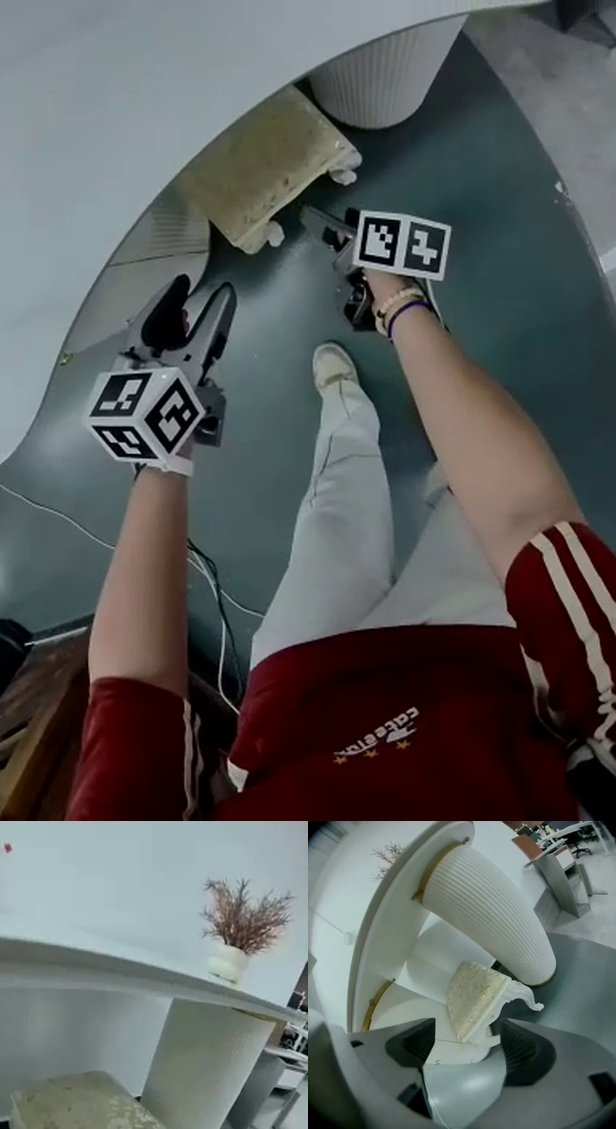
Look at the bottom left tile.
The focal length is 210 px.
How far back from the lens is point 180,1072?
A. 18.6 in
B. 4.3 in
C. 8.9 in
A.
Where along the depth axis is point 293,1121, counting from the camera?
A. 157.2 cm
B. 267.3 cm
A.
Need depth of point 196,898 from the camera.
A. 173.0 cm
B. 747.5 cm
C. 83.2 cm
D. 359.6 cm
C.
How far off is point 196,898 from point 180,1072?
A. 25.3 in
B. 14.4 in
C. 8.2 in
A.
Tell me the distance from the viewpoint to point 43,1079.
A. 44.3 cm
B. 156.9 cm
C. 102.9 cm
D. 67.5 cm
D.
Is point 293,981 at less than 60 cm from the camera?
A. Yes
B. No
B.
